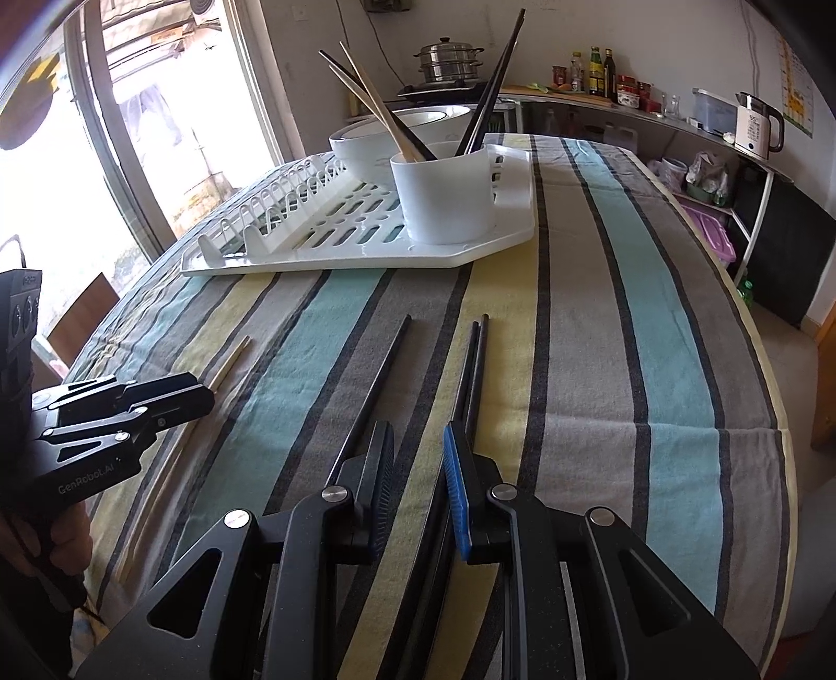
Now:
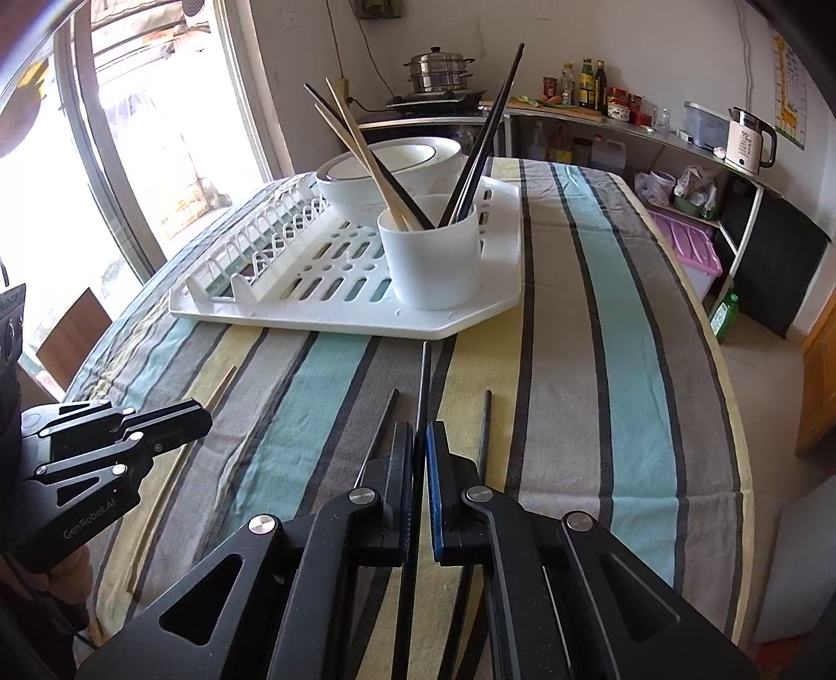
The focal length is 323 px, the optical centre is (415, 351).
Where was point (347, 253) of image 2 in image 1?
[360, 209]
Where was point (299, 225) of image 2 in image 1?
[313, 189]
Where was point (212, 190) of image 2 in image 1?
[226, 185]
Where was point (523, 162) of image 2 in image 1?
[534, 137]
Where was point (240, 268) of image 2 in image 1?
[254, 229]
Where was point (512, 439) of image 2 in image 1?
[534, 360]
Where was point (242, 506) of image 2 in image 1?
[236, 440]
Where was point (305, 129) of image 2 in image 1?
[318, 119]
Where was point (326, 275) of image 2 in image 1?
[339, 227]
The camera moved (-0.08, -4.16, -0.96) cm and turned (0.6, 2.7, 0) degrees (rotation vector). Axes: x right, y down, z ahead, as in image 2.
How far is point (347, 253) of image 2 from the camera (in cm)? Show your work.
Match in image 1: (360, 209)
Lens distortion: too large to triangulate
Depth: about 30.2 cm
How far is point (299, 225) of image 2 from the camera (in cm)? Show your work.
Match in image 1: (313, 189)
Lens distortion: too large to triangulate
Depth: about 37.8 cm
